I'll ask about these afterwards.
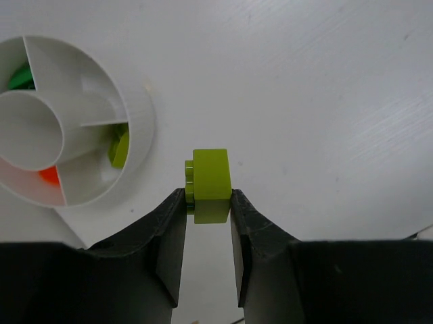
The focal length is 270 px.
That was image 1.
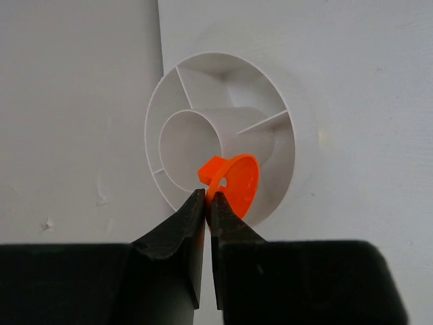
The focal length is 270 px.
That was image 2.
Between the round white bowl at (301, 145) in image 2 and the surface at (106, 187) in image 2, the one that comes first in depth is the round white bowl at (301, 145) in image 2.
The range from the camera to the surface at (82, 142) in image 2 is 0.276 meters.
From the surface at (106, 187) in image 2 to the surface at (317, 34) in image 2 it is 0.271 meters.
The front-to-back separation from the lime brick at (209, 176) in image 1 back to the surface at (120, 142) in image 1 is 0.110 meters.
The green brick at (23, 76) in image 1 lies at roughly 0.246 meters from the camera.
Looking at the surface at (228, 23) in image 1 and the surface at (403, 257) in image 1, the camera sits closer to the surface at (403, 257) in image 1.
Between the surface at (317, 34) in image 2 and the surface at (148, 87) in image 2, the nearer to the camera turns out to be the surface at (317, 34) in image 2.
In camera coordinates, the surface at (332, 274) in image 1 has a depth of 0.031 meters.
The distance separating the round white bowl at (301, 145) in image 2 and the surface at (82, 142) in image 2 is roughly 0.220 meters.
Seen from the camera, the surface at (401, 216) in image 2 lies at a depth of 0.231 meters.
